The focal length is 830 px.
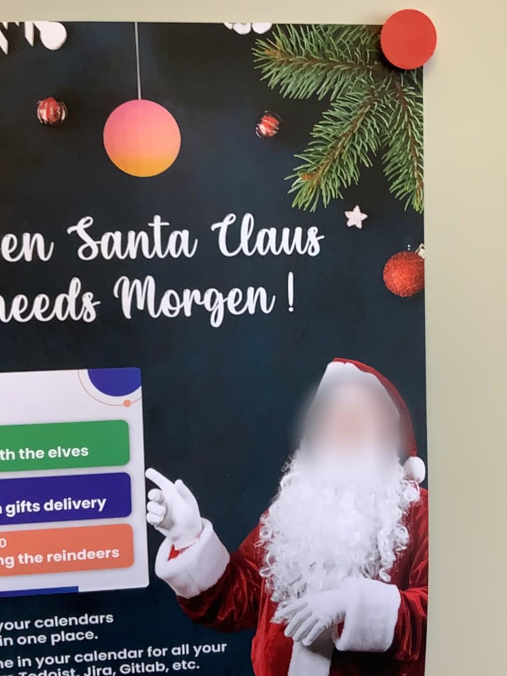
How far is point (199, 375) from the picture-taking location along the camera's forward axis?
44cm

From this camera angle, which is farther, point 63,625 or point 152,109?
point 63,625

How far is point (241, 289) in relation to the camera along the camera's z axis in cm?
44

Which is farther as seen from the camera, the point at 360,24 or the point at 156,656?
the point at 156,656

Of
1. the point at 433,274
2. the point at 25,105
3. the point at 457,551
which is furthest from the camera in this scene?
the point at 457,551

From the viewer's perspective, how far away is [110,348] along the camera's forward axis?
1.43 feet

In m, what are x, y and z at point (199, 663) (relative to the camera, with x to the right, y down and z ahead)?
(-0.03, 0.18, 0.48)

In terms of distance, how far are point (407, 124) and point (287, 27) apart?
0.08m

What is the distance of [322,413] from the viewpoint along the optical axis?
0.45 m

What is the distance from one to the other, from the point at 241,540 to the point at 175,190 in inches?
7.6

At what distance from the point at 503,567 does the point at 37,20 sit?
396 millimetres

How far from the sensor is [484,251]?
449 mm

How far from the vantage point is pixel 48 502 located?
1.46ft

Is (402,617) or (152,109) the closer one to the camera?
(152,109)

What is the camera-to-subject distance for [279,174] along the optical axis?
431mm

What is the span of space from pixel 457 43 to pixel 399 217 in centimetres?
10

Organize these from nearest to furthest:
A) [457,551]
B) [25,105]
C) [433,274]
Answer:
[25,105], [433,274], [457,551]

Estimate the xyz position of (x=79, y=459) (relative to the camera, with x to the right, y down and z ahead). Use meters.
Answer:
(-0.09, 0.06, 0.44)

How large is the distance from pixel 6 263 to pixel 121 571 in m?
0.18

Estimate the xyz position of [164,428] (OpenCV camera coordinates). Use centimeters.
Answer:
(-5, 5, 44)

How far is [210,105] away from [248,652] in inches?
11.9

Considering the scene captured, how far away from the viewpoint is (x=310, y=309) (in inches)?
17.4

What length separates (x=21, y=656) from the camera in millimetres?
467
